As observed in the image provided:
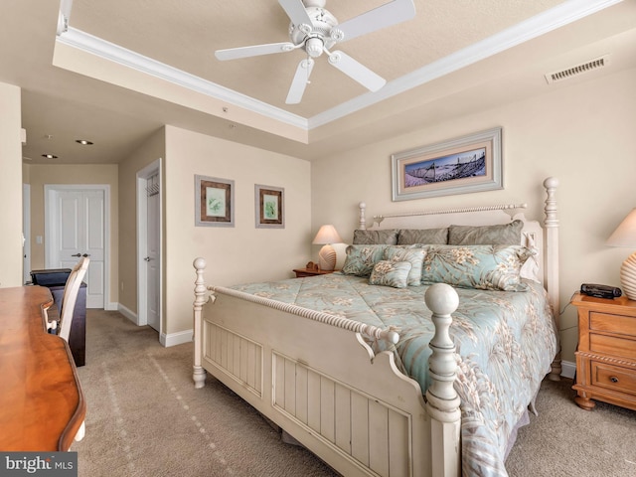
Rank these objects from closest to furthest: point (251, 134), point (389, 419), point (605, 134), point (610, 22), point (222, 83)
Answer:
1. point (389, 419)
2. point (610, 22)
3. point (605, 134)
4. point (222, 83)
5. point (251, 134)

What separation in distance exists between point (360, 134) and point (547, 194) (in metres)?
1.90

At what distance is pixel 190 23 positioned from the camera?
2021 millimetres

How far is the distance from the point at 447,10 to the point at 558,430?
2654mm

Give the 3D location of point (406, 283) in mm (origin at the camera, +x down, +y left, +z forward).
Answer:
(342, -674, 2262)

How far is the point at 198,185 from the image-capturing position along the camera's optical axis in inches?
134

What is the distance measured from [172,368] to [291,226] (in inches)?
93.7

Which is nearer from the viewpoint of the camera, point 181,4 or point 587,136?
point 181,4

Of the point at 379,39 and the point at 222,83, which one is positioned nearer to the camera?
the point at 379,39

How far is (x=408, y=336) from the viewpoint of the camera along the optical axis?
118 cm

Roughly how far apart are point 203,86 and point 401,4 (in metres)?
2.04

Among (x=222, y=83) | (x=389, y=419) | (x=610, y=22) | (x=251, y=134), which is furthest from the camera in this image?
(x=251, y=134)

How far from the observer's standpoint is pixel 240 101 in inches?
122

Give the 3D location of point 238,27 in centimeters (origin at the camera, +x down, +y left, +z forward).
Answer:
(-146, 55, 206)

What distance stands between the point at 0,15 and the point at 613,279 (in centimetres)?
425

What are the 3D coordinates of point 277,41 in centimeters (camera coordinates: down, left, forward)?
(-148, 30, 224)

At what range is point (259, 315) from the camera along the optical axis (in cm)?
174

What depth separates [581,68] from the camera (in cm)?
214

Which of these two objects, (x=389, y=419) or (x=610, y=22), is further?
(x=610, y=22)

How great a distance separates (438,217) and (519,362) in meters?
1.82

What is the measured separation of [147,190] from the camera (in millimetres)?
3973

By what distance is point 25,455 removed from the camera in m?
0.48

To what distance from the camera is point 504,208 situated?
2.68 metres
